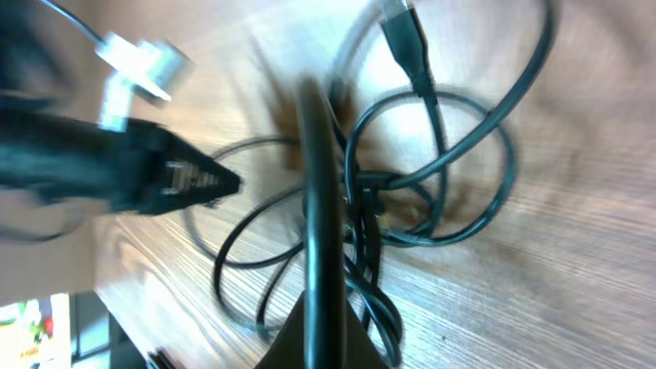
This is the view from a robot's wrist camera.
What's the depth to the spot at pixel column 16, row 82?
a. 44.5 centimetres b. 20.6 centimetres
b. 20.6 centimetres
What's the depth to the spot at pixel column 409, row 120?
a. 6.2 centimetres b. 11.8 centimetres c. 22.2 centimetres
c. 22.2 centimetres
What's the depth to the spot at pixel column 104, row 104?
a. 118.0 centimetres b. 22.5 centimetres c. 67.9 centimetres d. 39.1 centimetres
c. 67.9 centimetres
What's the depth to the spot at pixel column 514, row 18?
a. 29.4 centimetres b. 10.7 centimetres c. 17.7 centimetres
c. 17.7 centimetres
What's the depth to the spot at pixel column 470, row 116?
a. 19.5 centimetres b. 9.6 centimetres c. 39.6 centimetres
a. 19.5 centimetres
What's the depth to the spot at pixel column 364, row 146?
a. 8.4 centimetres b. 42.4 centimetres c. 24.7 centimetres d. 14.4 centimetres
c. 24.7 centimetres
